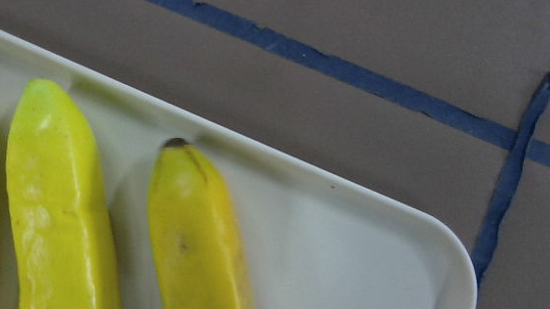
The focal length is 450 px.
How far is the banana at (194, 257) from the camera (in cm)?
17.4
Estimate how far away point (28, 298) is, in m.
0.172
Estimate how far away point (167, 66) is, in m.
0.209
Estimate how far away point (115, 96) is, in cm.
20.3
